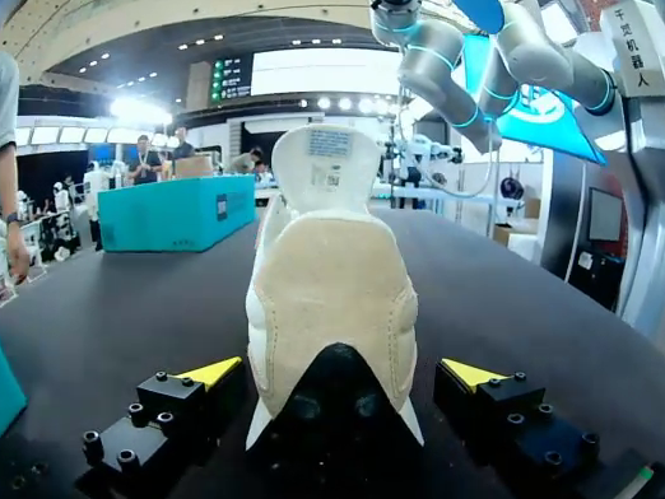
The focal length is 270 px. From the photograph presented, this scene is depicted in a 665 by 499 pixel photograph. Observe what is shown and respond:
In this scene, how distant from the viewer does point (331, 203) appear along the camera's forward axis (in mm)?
212

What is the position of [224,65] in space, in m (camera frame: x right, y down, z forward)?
(-2.883, -4.898, 5.509)

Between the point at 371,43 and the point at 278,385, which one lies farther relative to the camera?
the point at 371,43

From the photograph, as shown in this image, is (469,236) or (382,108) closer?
(469,236)

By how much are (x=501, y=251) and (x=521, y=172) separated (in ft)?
10.912

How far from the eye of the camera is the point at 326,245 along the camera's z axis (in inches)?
3.19

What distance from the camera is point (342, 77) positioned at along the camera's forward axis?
222.64 inches

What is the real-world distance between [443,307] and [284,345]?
24.3 cm

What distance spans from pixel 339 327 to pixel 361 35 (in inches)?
275.75

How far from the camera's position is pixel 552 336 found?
0.199 meters

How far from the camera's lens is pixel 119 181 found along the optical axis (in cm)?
429.5

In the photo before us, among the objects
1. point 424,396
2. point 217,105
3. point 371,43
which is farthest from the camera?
point 217,105

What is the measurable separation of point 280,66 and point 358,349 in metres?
7.326

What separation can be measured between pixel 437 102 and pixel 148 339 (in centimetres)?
62.0

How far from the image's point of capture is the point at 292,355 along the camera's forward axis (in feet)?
0.273

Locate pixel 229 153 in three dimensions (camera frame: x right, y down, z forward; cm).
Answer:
(-274.4, -258.1, 652.7)

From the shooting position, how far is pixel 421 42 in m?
0.383

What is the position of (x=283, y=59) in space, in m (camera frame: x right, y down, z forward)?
(-1.280, -4.832, 5.511)

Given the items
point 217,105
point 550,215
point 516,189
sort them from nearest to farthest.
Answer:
point 550,215
point 516,189
point 217,105

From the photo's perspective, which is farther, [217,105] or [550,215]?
[217,105]

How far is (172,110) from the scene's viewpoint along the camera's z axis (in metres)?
5.723

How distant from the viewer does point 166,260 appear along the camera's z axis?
1.369 feet

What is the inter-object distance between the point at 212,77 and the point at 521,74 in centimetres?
766.7
